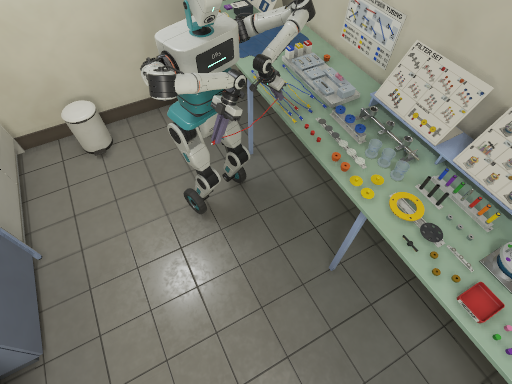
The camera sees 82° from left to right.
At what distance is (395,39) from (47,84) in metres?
2.424

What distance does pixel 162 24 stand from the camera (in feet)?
7.620

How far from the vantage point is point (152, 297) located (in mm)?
1830

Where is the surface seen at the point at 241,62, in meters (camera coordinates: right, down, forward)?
(-0.093, -0.830, 1.893)

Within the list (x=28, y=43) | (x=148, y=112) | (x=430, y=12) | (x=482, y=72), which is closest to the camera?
(x=482, y=72)

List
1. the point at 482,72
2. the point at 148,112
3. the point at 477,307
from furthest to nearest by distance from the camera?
the point at 148,112 > the point at 482,72 > the point at 477,307

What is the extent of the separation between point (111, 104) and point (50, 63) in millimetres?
530

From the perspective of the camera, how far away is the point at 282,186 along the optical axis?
7.621 feet

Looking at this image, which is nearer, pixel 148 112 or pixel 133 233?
pixel 133 233

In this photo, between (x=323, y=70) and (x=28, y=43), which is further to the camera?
(x=28, y=43)

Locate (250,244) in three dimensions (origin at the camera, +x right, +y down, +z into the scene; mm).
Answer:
(-38, 362, 2038)

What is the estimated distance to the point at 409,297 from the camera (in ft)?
6.040

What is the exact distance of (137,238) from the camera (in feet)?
6.754

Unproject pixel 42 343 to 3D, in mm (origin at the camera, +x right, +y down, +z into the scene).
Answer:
(-1214, 862, 1681)

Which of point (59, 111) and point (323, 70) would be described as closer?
point (323, 70)

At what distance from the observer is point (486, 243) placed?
1.180 meters

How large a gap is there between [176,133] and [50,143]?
5.560 ft

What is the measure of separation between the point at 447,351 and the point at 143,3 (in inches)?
118.44

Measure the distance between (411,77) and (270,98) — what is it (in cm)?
71.9

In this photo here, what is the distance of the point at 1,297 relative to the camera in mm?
1447

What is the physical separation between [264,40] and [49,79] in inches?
64.52

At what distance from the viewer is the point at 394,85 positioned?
1497mm

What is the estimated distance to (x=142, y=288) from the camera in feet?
6.108
